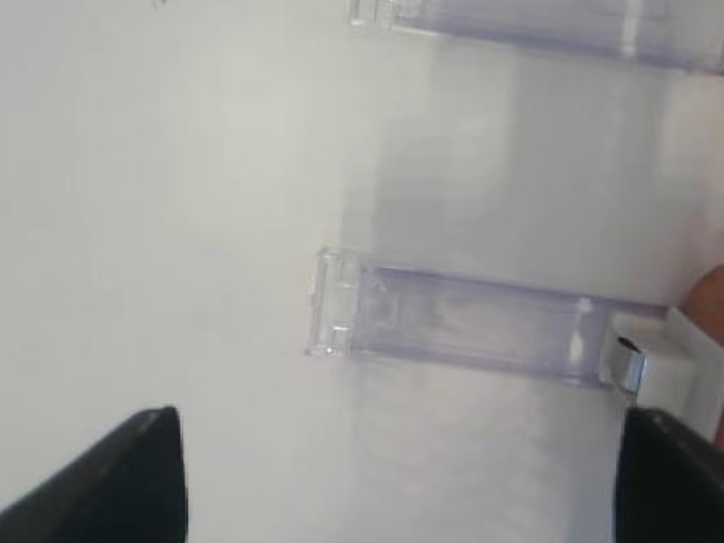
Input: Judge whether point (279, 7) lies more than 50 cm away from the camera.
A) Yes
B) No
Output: B
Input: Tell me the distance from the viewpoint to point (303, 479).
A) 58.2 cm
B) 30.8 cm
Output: B
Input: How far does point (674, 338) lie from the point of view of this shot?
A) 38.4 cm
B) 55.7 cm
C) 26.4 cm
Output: C
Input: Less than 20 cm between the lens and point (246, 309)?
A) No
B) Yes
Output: A
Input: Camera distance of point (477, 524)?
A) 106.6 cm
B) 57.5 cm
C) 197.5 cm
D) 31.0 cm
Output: D
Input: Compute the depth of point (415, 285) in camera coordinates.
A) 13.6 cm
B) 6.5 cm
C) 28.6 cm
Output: C
